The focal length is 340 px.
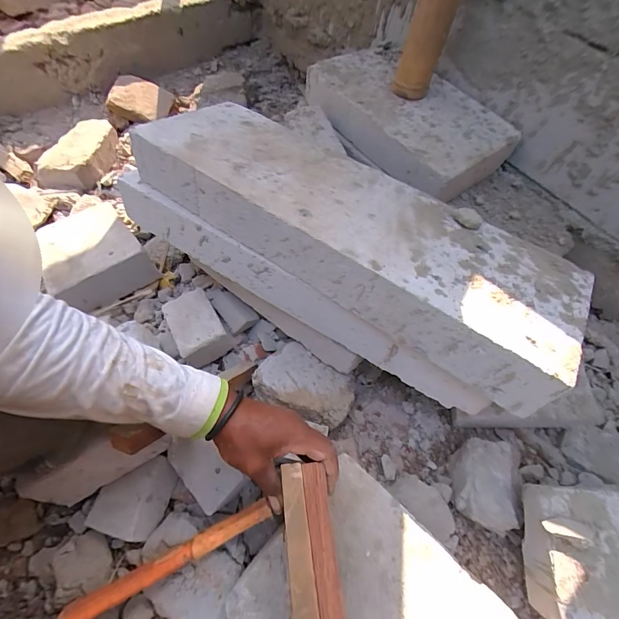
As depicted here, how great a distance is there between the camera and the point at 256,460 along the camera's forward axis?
0.322 metres

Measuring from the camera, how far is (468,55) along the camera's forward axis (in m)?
0.648

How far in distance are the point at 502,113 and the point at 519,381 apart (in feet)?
1.898

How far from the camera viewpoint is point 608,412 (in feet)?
1.950

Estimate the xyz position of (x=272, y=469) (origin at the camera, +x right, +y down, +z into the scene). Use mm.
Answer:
(-37, 161, 337)

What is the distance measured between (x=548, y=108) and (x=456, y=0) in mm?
238

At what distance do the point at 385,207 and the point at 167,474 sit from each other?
1.517 ft

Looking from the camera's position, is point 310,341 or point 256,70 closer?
point 310,341

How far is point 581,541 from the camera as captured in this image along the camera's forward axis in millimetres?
356

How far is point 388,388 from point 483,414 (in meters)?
0.147

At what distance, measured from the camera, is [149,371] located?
12.30 inches

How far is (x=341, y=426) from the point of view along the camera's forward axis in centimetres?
52.6

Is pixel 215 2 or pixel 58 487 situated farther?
pixel 215 2

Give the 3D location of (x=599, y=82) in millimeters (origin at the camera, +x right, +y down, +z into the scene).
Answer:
(441, -346, 510)

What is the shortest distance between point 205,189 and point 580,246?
69.7 centimetres

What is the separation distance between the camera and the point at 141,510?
0.415 metres

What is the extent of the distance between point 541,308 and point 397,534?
30.0cm

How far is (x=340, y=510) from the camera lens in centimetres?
38.4

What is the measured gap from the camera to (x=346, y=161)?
19.82 inches

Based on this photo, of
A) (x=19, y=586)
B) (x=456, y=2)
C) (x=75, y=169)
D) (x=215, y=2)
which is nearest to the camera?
(x=19, y=586)

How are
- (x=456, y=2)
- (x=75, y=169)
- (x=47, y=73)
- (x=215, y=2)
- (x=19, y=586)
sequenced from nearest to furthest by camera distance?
1. (x=19, y=586)
2. (x=456, y=2)
3. (x=75, y=169)
4. (x=47, y=73)
5. (x=215, y=2)

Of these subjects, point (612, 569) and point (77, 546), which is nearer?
point (612, 569)

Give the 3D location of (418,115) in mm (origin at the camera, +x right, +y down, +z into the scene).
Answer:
(204, -364, 629)
